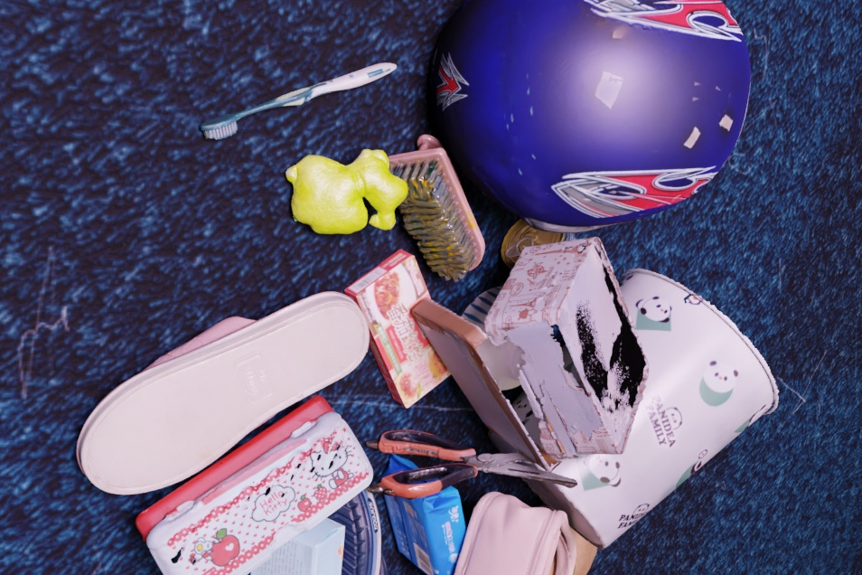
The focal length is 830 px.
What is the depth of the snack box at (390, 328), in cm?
84.4
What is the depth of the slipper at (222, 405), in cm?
72.8
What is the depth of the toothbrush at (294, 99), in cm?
70.4
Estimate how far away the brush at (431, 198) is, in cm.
80.4
